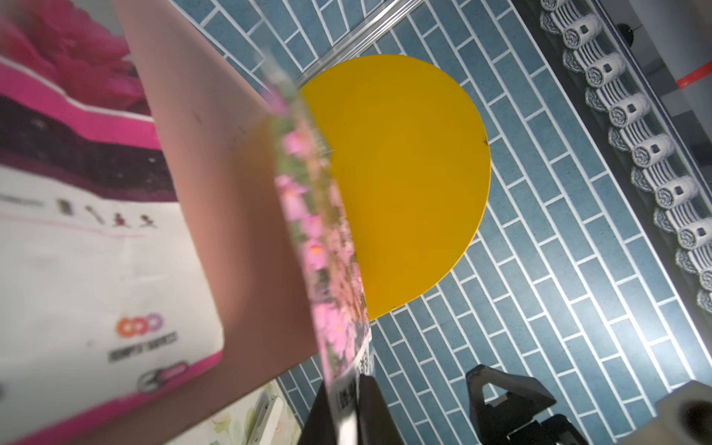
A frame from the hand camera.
[request] Out of the point at (131, 187) and the point at (561, 404), which one is the farther away?
[reply] the point at (561, 404)
[request] Out of the point at (299, 346) and the point at (540, 21), which one is the farther away?
[reply] the point at (540, 21)
[request] Out of the point at (59, 86) and the point at (625, 293), which one is the farther away?
[reply] the point at (625, 293)
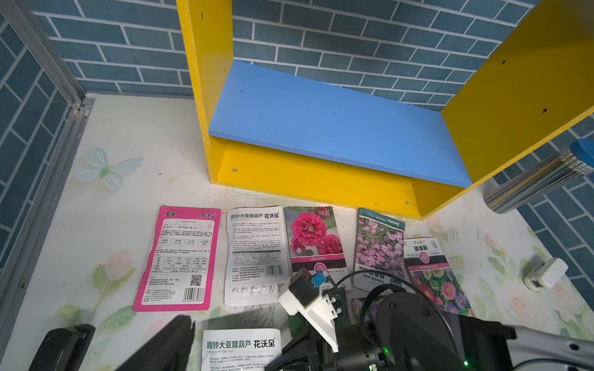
[request] Out of the point at (157, 358) and the point at (248, 31), which one is the farther away?
[reply] the point at (248, 31)
[request] Out of the point at (222, 334) and the point at (149, 230), which one is the farther away?
[reply] the point at (149, 230)
[request] Out of the point at (148, 269) and the point at (136, 148), which one is the farther away?
[reply] the point at (136, 148)
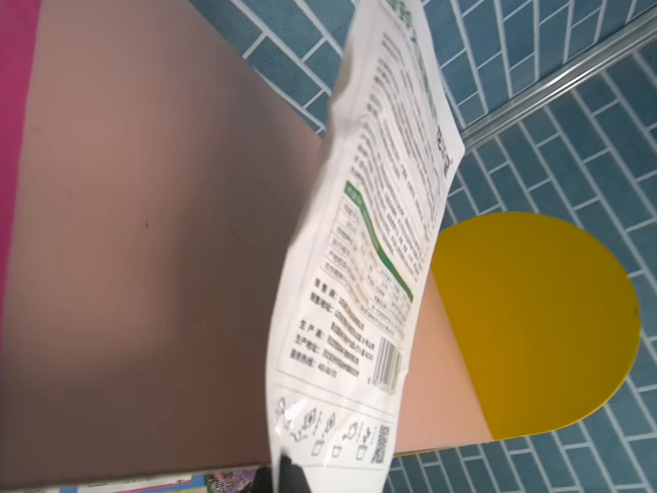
[request] Out of the point at (562, 228) and the point at (644, 122), which one is the farther away?
[reply] the point at (644, 122)
[request] Out of the point at (651, 129) and the point at (422, 118), which one is the farther away?
[reply] the point at (651, 129)
[request] Out of the point at (534, 485) and the point at (51, 181), which one is the farther away?
[reply] the point at (534, 485)
